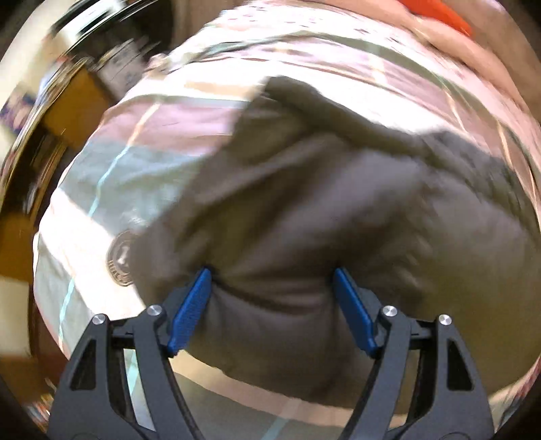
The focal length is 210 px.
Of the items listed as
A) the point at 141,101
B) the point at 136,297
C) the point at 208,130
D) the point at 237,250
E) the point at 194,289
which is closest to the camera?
the point at 194,289

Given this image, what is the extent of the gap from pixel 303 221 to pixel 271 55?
39.6 cm

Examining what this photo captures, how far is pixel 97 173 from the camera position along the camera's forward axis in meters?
0.278

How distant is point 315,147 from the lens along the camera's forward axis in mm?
118

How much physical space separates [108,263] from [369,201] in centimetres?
31.9

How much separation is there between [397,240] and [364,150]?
6.0 cm

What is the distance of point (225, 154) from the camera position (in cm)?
12.9

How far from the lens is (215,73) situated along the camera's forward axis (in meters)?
0.323

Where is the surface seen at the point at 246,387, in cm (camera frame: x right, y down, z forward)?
(-2.7, 19.0, 17.3)

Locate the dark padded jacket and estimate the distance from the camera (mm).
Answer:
(321,210), 110 mm

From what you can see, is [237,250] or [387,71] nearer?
[237,250]

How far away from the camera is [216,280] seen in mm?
118

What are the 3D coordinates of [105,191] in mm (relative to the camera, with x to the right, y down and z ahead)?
(-273, -41, 262)

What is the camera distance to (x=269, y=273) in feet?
0.359

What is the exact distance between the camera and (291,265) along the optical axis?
0.356 ft

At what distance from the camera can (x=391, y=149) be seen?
0.388ft

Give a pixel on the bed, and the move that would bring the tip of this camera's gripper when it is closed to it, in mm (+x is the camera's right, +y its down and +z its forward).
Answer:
[141,175], offset (-191, -95, 131)

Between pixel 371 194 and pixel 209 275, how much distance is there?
4.07 inches

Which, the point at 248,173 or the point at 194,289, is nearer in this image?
the point at 194,289
